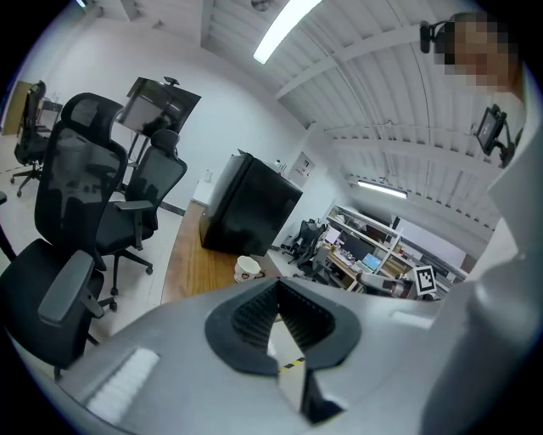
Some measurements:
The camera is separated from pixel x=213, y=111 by 1532 mm.
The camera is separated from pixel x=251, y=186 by 551 mm.
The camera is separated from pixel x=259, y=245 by 713 mm.
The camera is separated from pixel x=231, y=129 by 1758 mm.
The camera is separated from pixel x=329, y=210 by 3497 mm.
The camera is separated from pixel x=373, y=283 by 219 mm.
